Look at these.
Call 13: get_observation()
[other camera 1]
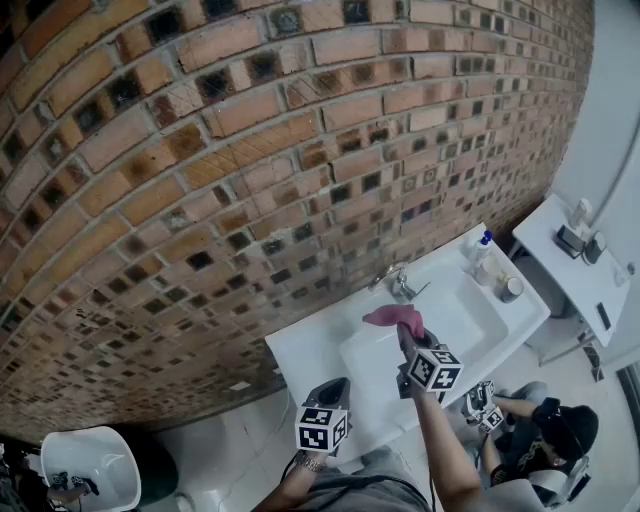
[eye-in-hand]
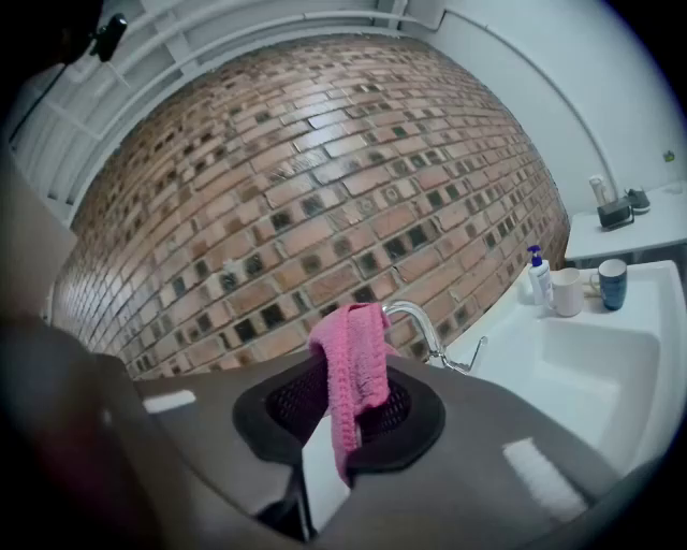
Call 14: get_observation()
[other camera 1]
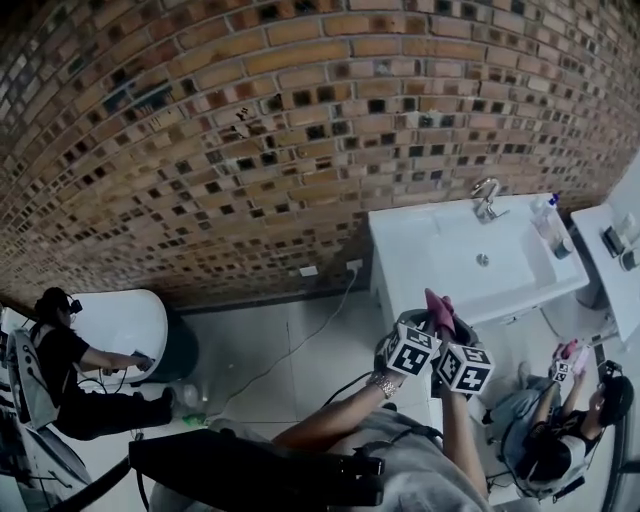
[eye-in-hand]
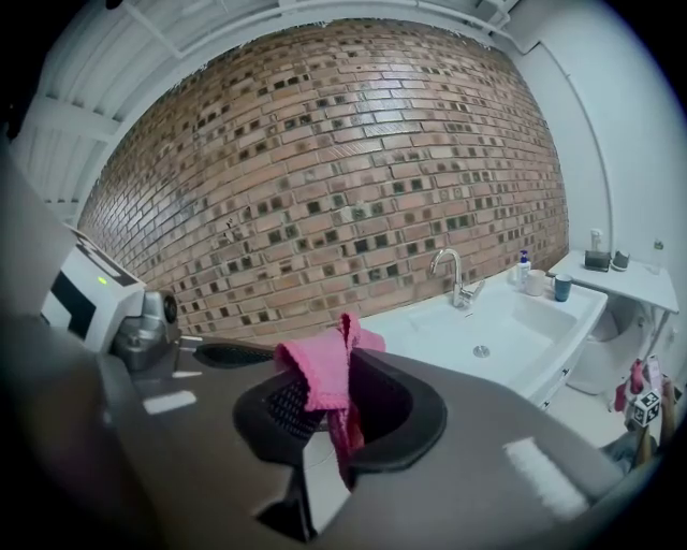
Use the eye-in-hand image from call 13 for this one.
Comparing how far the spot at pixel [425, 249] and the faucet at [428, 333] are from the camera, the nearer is the faucet at [428, 333].
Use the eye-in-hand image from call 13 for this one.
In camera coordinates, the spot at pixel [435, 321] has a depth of 356 millimeters.
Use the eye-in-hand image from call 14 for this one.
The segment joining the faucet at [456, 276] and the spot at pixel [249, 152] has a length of 932 millimeters.
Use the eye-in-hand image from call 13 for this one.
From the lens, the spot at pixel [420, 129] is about 383 millimeters away.
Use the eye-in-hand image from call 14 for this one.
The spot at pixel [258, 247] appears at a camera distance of 573 millimeters.
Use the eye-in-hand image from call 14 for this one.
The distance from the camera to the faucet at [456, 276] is 552 millimeters.
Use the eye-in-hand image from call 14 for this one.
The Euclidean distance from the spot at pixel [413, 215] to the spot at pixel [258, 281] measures 656 millimeters.
